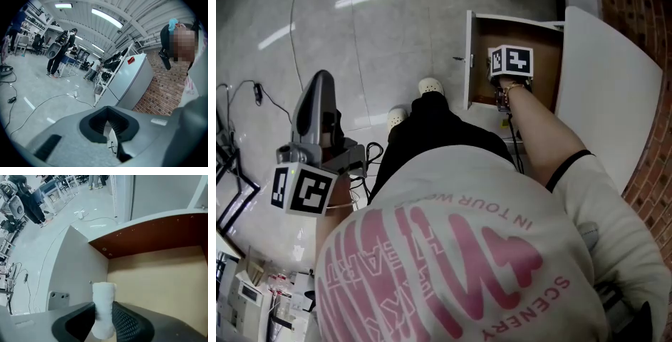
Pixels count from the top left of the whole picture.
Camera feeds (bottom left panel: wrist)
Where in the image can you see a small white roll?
(104, 305)

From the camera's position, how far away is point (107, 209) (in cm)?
112.0

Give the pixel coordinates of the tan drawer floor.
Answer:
[162,287]

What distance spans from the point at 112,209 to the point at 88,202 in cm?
74.0

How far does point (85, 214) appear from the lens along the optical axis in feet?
3.798

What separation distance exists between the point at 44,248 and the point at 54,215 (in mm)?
1092

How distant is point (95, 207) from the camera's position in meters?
1.217

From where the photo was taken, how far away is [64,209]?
1.516 metres

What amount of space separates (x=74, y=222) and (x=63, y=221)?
327 mm

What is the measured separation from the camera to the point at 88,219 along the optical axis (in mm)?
1073

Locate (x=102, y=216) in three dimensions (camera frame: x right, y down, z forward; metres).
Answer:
(-0.030, -0.654, 1.049)

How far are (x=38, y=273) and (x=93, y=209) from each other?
1343 mm

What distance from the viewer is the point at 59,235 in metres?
1.059

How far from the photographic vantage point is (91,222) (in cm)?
102.4

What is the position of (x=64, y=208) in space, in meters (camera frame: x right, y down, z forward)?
(-1.019, -1.336, 1.575)

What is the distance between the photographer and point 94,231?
0.928 metres
